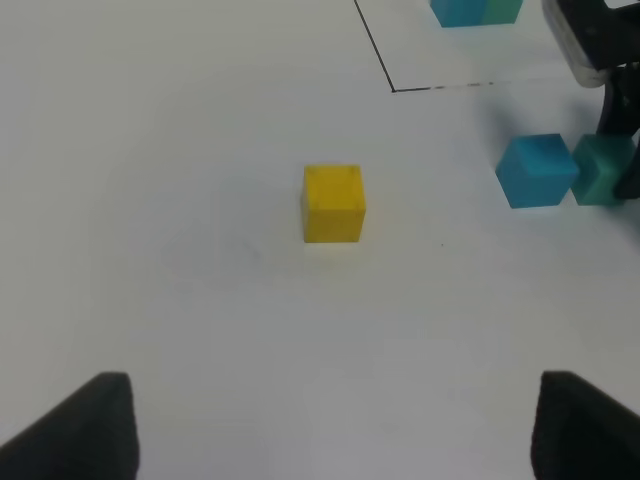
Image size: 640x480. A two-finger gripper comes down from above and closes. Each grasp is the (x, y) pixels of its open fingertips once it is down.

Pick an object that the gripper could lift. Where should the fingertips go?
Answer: [[287, 213], [373, 213]]

